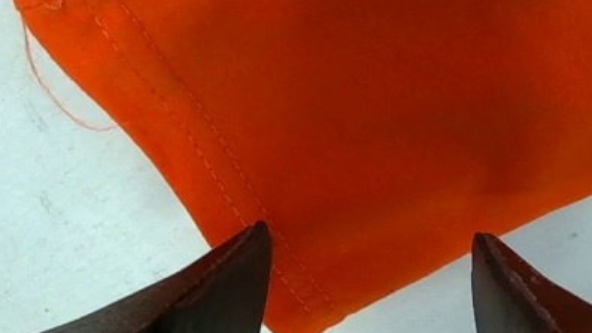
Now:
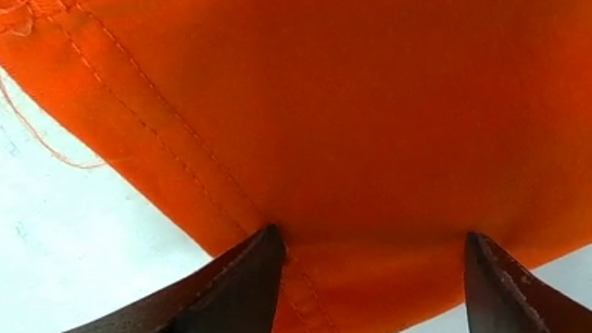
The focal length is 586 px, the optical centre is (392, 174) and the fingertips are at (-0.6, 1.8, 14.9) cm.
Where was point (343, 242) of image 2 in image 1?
[332, 209]
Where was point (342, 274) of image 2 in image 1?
[331, 242]
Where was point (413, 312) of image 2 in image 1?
[400, 276]
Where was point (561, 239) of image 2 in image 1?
[529, 207]
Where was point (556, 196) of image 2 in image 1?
[527, 167]
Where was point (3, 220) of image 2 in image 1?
[29, 190]
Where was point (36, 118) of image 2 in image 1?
[61, 84]
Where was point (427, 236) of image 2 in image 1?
[408, 203]
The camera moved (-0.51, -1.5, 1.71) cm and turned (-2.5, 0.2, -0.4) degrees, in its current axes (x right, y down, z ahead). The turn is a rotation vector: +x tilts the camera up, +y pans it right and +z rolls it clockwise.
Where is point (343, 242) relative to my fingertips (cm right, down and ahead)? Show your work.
Same point in image 1: (332, 209)
Lens distortion: small
With the camera's turn undone = (332, 209) rotated by (2.5, -0.2, 0.4) degrees = (330, 183)
Disparity in y = 183 - 242 = -59 px
Pixels from centre = 183 - 174 = 9 px
Depth = (focal length * move down - pixels from centre * move ahead) / disparity = (586 * (-1.5) - 9 * 1.71) / (-59) = (-879 - 15.39) / (-59) = -894.39 / (-59) = 15.2 cm
Right of the camera = (x - centre x) * depth / focal length = (343 - 392) * 15.2 / 586 = -1.3 cm
Down from the camera = (y - centre y) * depth / focal length = (242 - 174) * 15.2 / 586 = 1.8 cm
From the fingertips = (right, down, depth) - fingertips = (-1.3, 1.8, 15.2) - (-0.6, 1.8, 14.9) = (-0.7, 0.0, 0.3) cm
Between the fingers? yes
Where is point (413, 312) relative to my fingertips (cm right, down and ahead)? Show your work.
Same point in image 1: (400, 276)
Lens distortion: small
With the camera's turn undone = (400, 276) rotated by (2.5, -0.2, 0.4) degrees = (397, 250)
Disparity in y = 250 - 312 = -62 px
Pixels from centre = 250 - 174 = 76 px
Depth = (focal length * move down - pixels from centre * move ahead) / disparity = (586 * (-1.5) - 76 * 1.71) / (-62) = (-879 - 129.96) / (-62) = -1008.96 / (-62) = 16.3 cm
Right of the camera = (x - centre x) * depth / focal length = (413 - 392) * 16.3 / 586 = 0.6 cm
Down from the camera = (y - centre y) * depth / focal length = (312 - 174) * 16.3 / 586 = 3.8 cm
From the fingertips = (right, down, depth) - fingertips = (0.6, 3.8, 16.3) - (-0.6, 1.8, 14.9) = (1.2, 2.0, 1.4) cm
Between the fingers? no
